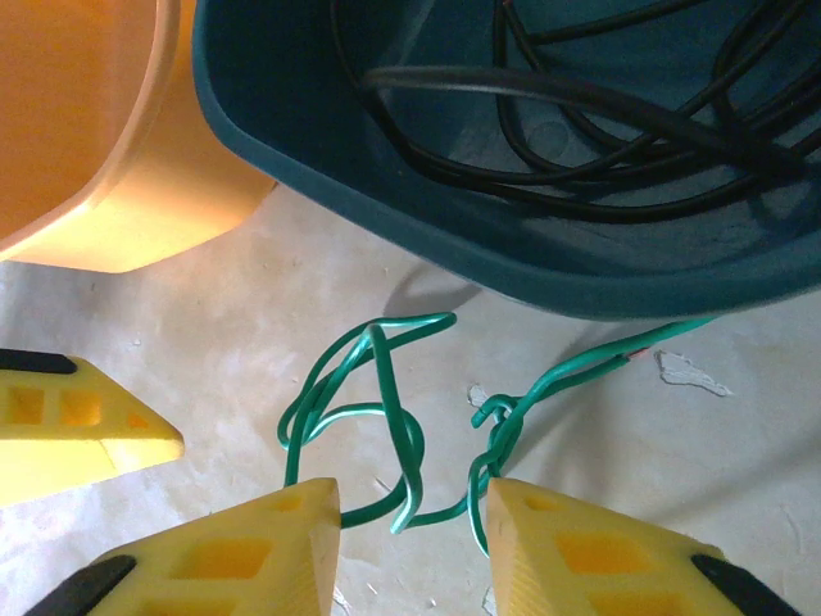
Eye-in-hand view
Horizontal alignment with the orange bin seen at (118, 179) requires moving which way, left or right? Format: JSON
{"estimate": "left"}
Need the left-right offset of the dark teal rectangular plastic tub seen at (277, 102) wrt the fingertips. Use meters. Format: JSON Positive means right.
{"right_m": -0.037}
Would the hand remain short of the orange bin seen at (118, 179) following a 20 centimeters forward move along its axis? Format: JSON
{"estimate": false}
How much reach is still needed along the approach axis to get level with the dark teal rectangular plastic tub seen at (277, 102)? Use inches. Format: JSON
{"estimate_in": 3.3}
